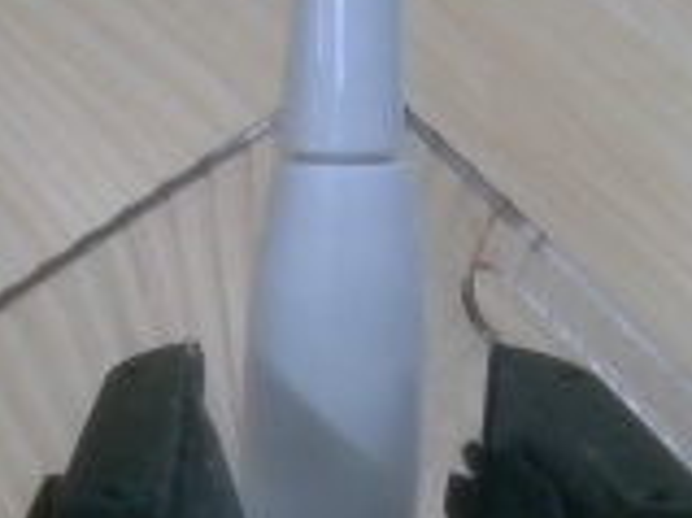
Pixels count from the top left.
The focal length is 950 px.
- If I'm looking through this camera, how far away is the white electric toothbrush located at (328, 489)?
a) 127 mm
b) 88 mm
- b
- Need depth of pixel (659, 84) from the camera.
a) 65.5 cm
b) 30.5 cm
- b
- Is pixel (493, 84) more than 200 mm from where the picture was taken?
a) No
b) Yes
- b
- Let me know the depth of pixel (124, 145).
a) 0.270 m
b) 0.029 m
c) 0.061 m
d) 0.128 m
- a
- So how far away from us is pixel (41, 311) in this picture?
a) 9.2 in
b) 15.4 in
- a
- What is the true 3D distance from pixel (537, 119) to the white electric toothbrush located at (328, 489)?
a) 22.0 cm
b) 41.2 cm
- a
